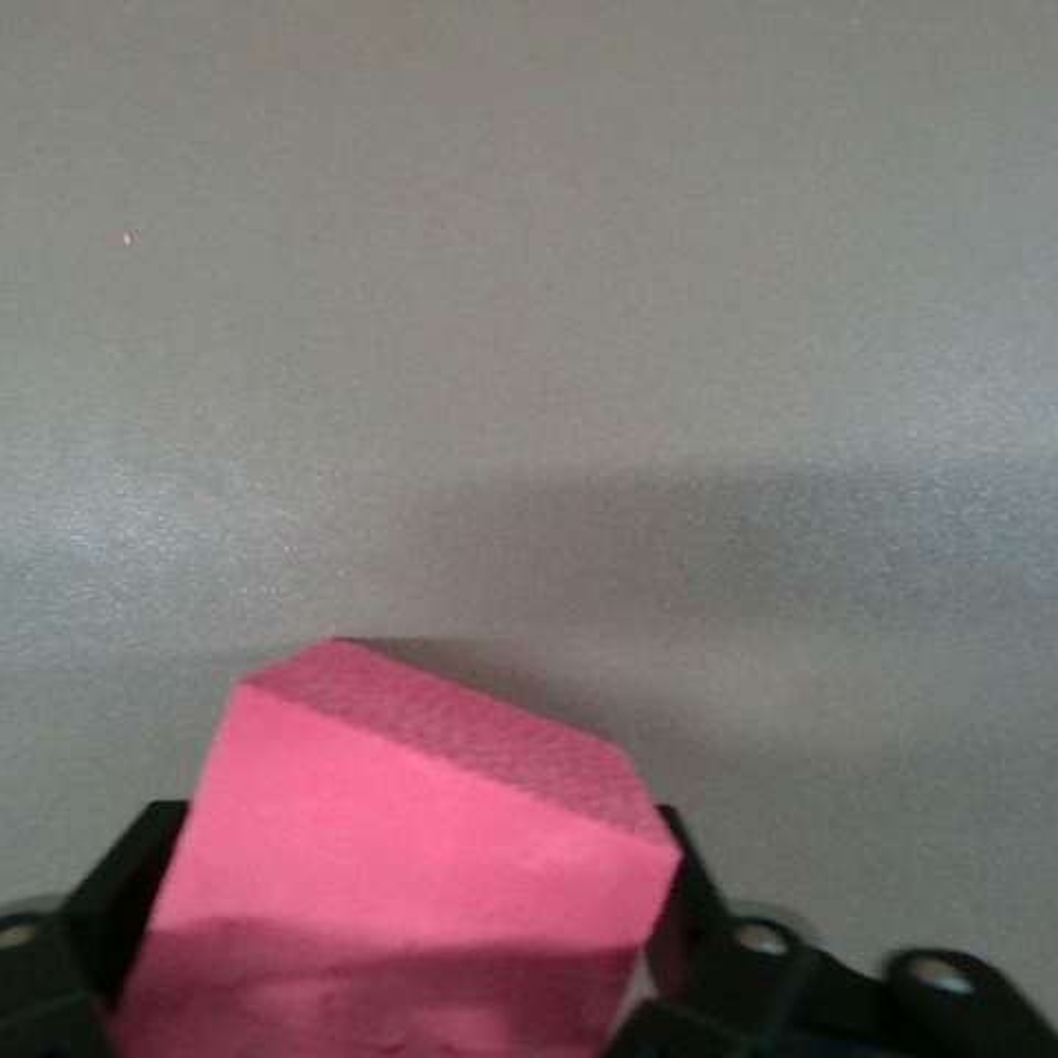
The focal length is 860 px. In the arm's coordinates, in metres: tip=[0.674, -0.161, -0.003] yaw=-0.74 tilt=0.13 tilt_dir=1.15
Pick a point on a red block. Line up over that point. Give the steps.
Red block: at (415, 860)
Spot straight below the gripper: (411, 861)
Error right in the picture ≈ 0.008 m
Error up in the picture ≈ 0.021 m
Picture right, in the arm's axes = (cos(yaw), sin(yaw)) = (cos(-0.74), sin(-0.74)) = (0.738, -0.674)
Picture up, in the arm's axes = (-sin(yaw), cos(yaw)) = (0.674, 0.738)
Move = error right * picture right + error up * picture up = 0.008 * (0.738, -0.674) + 0.021 * (0.674, 0.738) = (0.020, 0.010) m
Goal = tip + move = (0.674, -0.161) + (0.020, 0.010) = (0.694, -0.151) m
Distance to move = sqrt(0.020^2 + 0.010^2) = 0.022 m
Lined up to begin with (within 0.02 m)? 0.022 >= 0.02, so no
